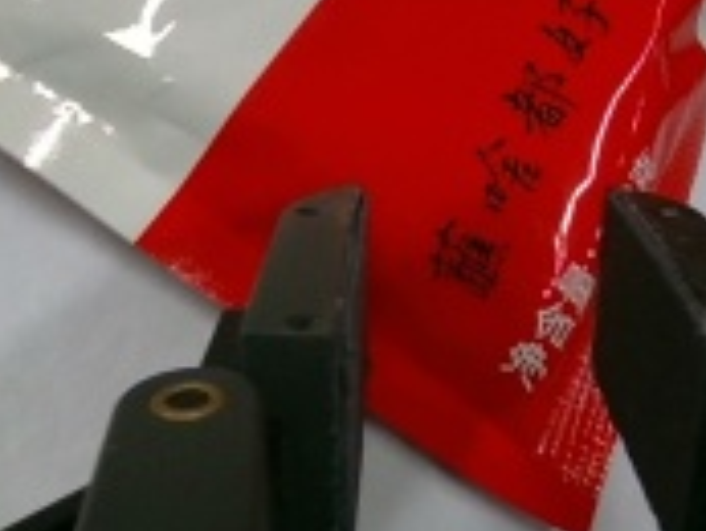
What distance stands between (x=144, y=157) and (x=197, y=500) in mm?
54

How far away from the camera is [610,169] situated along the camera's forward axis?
0.337ft

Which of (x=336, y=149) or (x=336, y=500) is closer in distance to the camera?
(x=336, y=500)

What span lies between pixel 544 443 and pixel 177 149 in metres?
0.053

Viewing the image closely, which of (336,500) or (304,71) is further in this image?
(304,71)

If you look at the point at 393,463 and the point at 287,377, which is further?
the point at 393,463

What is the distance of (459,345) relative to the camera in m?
0.099

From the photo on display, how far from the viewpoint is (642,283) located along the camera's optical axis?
0.082 meters

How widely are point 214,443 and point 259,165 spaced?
1.78 inches

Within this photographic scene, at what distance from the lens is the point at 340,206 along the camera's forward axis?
0.299 feet

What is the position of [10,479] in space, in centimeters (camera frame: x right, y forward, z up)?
(-3.8, 10.1, -2.4)

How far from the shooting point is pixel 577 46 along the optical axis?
0.345ft

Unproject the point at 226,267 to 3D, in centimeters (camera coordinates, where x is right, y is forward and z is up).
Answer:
(-1.4, 10.0, 0.0)

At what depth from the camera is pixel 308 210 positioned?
3.57 inches

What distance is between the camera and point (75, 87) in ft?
0.337

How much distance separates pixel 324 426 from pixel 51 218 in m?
0.057

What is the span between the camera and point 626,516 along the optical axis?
0.362 feet

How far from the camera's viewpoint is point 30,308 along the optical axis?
0.109 metres

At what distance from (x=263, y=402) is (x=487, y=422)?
38 millimetres

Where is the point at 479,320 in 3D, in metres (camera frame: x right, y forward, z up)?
(0.014, 0.098, -0.006)
